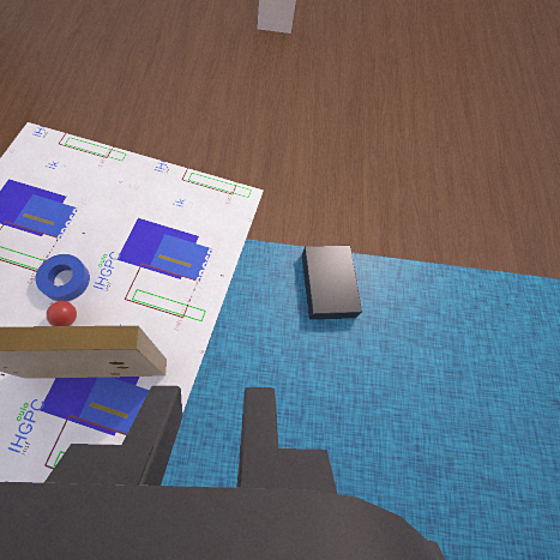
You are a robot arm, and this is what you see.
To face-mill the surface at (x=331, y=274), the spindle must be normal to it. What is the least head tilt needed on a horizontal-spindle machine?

~90 deg

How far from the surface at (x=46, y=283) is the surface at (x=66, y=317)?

~0.064 meters

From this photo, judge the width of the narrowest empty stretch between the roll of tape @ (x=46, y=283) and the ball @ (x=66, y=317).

~0.007 meters

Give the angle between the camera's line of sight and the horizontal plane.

~65 deg

